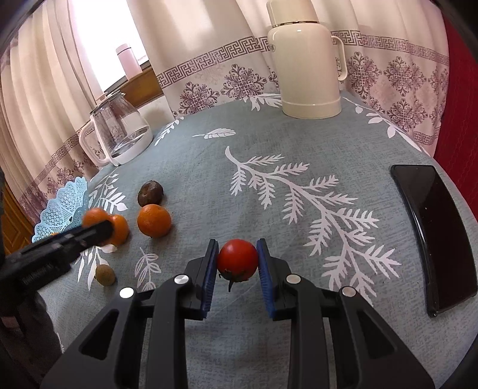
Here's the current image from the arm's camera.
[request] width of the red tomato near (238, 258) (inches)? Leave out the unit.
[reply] 1.0
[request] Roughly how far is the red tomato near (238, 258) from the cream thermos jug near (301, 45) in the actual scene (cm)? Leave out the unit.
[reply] 31.7
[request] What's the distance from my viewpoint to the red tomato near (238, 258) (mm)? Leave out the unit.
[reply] 103
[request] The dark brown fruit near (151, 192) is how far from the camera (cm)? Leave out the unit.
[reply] 23.5
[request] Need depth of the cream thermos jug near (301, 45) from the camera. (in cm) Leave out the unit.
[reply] 20.8
